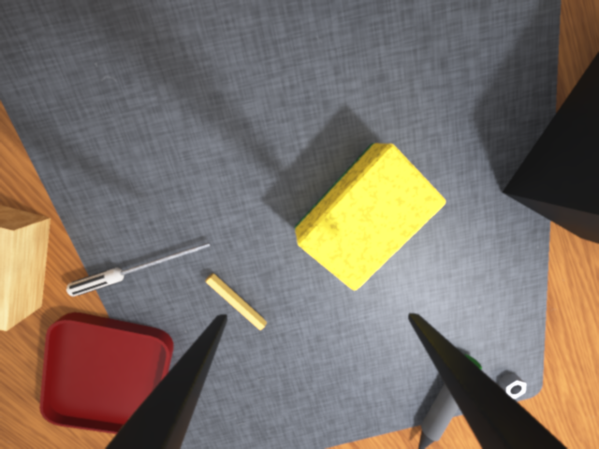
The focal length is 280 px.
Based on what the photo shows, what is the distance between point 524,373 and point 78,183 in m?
0.432

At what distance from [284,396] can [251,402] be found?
0.107ft

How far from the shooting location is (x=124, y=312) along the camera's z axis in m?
0.232

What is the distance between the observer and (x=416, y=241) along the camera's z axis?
233mm

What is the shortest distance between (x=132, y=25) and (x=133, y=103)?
45 mm

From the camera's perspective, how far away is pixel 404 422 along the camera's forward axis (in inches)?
11.46

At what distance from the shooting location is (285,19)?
0.181 meters

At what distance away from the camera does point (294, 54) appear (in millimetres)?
187

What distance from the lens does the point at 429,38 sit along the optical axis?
0.191m

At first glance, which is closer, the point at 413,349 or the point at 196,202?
the point at 196,202

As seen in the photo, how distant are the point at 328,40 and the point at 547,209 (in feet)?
0.639

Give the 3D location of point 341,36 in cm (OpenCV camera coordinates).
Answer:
(2.8, -12.4, 18.7)

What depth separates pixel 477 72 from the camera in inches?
7.85

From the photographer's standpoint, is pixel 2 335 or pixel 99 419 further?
pixel 99 419

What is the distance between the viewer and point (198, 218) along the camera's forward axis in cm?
21.4

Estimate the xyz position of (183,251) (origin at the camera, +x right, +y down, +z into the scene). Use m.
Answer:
(-0.088, 0.020, 0.214)

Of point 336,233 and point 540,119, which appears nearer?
point 336,233
